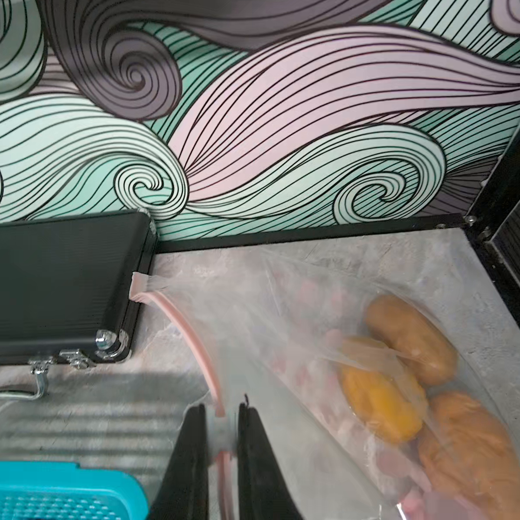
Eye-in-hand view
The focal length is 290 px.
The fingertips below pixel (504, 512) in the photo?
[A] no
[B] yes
A
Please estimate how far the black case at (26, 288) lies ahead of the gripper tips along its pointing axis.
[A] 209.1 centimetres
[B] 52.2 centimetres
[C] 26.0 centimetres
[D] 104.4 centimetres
C
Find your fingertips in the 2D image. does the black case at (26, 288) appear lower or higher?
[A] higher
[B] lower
A
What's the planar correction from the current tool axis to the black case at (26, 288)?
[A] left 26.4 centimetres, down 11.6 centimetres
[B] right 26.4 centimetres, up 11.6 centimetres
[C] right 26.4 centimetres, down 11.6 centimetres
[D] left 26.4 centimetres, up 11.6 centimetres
A
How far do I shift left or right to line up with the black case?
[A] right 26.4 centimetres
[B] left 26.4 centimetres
B
